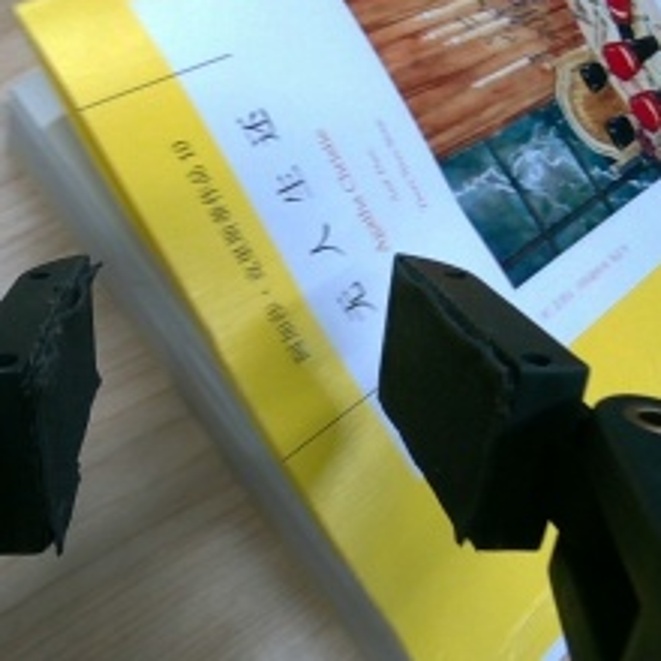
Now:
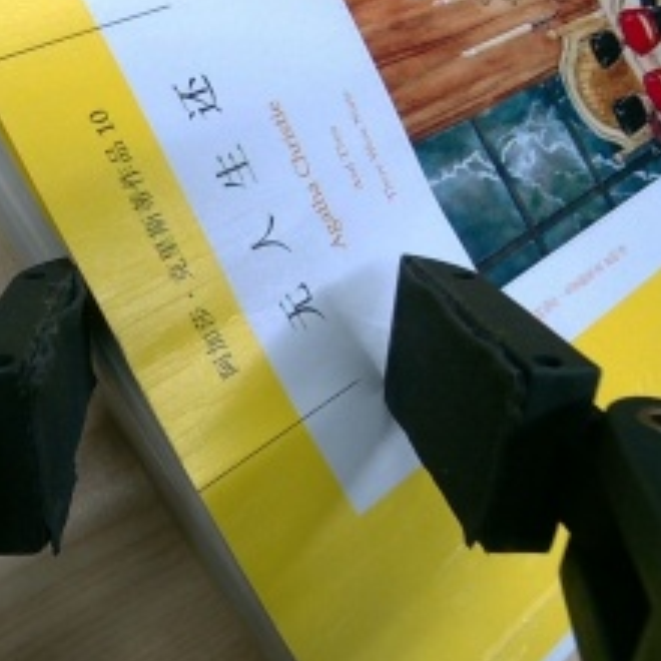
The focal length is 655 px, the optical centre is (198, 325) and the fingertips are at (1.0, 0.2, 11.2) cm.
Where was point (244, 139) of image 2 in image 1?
[299, 161]
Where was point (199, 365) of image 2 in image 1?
[276, 351]
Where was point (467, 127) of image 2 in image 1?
[482, 147]
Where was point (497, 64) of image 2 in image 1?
[502, 93]
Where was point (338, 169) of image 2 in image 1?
[377, 185]
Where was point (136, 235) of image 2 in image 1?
[217, 243]
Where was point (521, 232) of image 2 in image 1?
[536, 235]
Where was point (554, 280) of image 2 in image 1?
[568, 276]
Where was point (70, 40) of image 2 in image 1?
[154, 85]
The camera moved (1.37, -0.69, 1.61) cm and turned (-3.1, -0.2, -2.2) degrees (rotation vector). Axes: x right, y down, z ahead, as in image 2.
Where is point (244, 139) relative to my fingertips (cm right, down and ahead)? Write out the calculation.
In image 1: (299, 161)
Lens distortion: small
Corrected for the turn = (299, 161) rotated by (3.1, 0.2, 2.2) degrees = (310, 127)
Shift in x = 310 − 244 = 66 px
Pixels from centre = 310 − 198 = 112 px
Depth = (focal length × move right − pixels from centre × move ahead) / shift = (655 × 1.37 − 112 × 1.61) / 66 = (897.35 − 180.32) / 66 = 717.03 / 66 = 10.9 cm
Right of the camera = (x − centre x) × depth / focal length = (244 − 198) × 10.9 / 655 = 0.8 cm
Down from the camera = (y − centre y) × depth / focal length = (139 − 325) × 10.9 / 655 = -3.1 cm
From the fingertips = (right, down, depth) − fingertips = (0.8, -3.1, 10.9) − (1.0, 0.2, 11.2) = (-0.2, -3.3, -0.3) cm
Would closing now pinch that exact spot? no
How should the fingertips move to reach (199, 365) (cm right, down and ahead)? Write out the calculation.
In image 1: (276, 351)
Lens distortion: small
Corrected for the turn = (276, 351) rotated by (3.1, 0.2, 2.2) degrees = (278, 319)
Shift in x = 278 − 199 = 79 px
Pixels from centre = 278 − 198 = 80 px
Depth = (focal length × move right − pixels from centre × move ahead) / shift = (655 × 1.37 − 80 × 1.61) / 79 = (897.35 − 128.8) / 79 = 768.55 / 79 = 9.7 cm
Right of the camera = (x − centre x) × depth / focal length = (199 − 198) × 9.7 / 655 = 0.0 cm
Down from the camera = (y − centre y) × depth / focal length = (365 − 325) × 9.7 / 655 = 0.6 cm
From the fingertips = (right, down, depth) − fingertips = (0.0, 0.6, 9.7) − (1.0, 0.2, 11.2) = (-1.0, 0.4, -1.5) cm
Would closing now pinch that exact spot? yes
